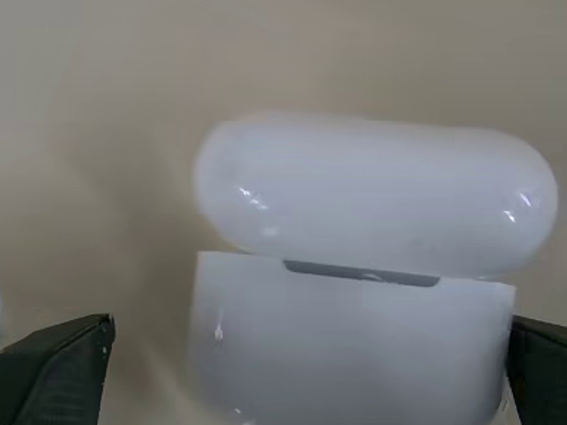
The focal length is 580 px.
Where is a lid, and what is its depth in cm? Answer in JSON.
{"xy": [354, 192], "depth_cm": 7.4}
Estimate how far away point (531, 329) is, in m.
0.086
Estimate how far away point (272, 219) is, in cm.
7.5
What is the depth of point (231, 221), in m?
0.076
